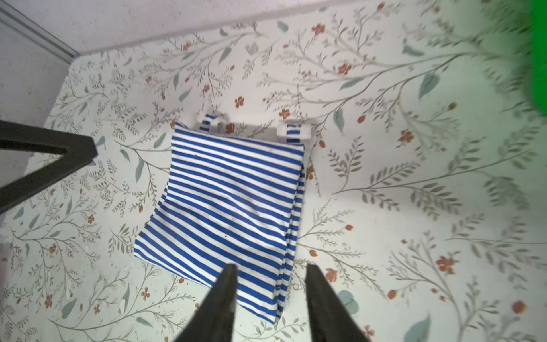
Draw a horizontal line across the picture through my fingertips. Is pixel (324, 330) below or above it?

Pixel (324, 330) appears below the fingertips in the picture.

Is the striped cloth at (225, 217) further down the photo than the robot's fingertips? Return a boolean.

False.

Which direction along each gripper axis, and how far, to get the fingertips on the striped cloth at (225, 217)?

In the gripper's frame, the offset from the fingertips to the striped cloth at (225, 217) is 0.051 meters left, 0.060 meters down and 0.110 meters forward.

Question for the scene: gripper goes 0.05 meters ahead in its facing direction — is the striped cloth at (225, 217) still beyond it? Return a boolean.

true

